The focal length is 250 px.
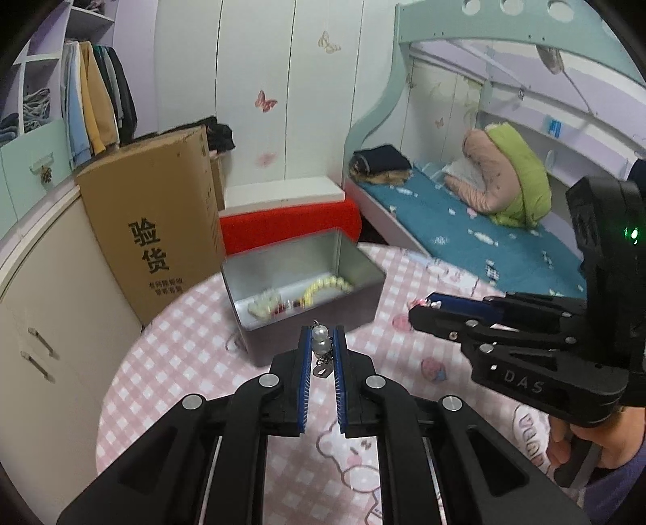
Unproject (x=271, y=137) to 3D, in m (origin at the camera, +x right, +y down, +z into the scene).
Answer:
(-0.310, -0.772, 1.283)

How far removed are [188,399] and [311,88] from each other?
1531 mm

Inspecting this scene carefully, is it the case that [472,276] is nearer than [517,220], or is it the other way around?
[472,276]

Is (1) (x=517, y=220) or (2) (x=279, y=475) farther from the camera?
(1) (x=517, y=220)

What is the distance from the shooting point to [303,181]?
1.44m

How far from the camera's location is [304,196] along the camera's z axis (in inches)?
50.06

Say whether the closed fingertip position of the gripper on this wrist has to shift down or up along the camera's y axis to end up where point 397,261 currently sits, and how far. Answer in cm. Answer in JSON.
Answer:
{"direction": "up", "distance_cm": 4.8}

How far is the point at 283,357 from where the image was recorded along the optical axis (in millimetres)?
96

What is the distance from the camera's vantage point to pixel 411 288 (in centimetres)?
32.1

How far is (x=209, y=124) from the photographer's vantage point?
0.89m

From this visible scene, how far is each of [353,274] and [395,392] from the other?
0.23 metres

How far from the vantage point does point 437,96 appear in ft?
4.35

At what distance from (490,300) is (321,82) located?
148.8 centimetres

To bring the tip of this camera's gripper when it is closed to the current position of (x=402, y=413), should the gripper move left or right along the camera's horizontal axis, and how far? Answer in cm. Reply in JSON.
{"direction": "right", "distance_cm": 2.3}

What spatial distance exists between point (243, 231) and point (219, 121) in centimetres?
65.7

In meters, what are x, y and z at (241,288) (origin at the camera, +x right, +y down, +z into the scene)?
(-0.095, 0.021, 0.274)

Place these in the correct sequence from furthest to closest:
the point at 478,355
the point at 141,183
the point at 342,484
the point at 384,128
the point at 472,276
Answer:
the point at 384,128 → the point at 141,183 → the point at 472,276 → the point at 342,484 → the point at 478,355

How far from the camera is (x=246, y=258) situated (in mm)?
253

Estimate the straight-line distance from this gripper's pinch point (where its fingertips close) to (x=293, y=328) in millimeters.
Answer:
83

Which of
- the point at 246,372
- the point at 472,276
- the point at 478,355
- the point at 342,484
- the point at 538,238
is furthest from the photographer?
the point at 538,238

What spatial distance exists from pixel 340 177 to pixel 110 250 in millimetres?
1402

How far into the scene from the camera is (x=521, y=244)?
1009 millimetres

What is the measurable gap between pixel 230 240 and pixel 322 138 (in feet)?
2.69

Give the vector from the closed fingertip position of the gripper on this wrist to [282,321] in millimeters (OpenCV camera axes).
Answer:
(-34, 6, 64)

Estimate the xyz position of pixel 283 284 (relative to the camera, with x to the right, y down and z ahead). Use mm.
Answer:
(-50, 16, 305)

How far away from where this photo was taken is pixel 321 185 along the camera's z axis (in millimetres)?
1403

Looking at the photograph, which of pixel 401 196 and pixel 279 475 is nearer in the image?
pixel 279 475
